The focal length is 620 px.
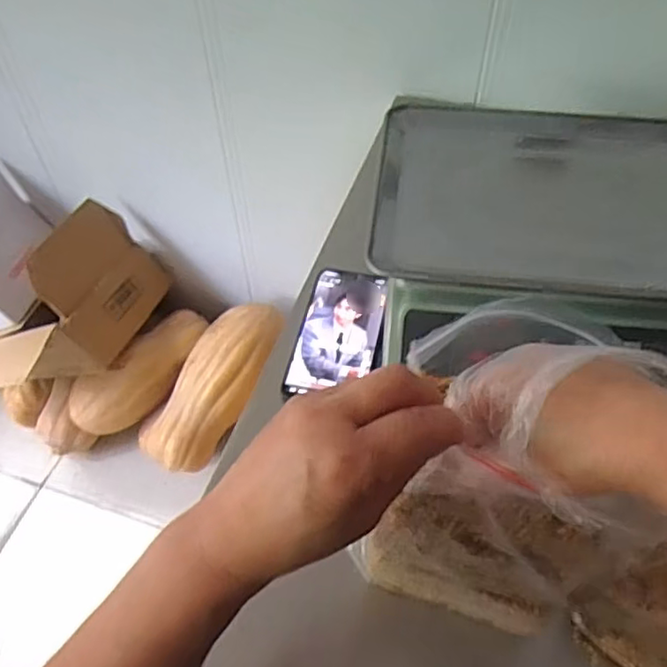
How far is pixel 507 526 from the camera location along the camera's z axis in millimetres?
336

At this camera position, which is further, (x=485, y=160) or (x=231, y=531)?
(x=485, y=160)

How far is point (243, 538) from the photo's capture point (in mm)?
250

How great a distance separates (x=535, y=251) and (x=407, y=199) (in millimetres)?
120

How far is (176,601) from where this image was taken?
0.249 meters

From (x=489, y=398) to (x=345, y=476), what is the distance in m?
0.081

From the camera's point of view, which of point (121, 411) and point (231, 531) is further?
point (121, 411)

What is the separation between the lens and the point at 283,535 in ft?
0.800

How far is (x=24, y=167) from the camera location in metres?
1.224

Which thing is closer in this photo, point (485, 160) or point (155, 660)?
point (155, 660)

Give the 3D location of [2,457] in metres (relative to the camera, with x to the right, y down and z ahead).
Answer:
(-0.747, 0.280, 1.409)

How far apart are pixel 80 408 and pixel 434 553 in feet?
3.380

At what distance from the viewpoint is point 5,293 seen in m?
1.265

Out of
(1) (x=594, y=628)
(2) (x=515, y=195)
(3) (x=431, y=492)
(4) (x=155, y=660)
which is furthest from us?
(2) (x=515, y=195)

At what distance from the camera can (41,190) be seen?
1.257 metres

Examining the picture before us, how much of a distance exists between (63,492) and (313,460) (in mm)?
1304

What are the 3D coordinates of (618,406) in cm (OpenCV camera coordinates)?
(11.3, 2.9, 24.8)

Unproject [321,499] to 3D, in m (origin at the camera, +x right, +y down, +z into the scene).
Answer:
(-0.005, 0.063, 0.237)

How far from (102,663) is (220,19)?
0.878 meters

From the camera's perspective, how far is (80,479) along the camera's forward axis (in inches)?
54.33

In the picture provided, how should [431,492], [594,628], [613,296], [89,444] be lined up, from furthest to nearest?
[89,444] → [613,296] → [594,628] → [431,492]

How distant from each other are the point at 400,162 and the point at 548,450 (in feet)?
1.254

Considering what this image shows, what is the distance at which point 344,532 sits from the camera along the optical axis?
0.260 metres
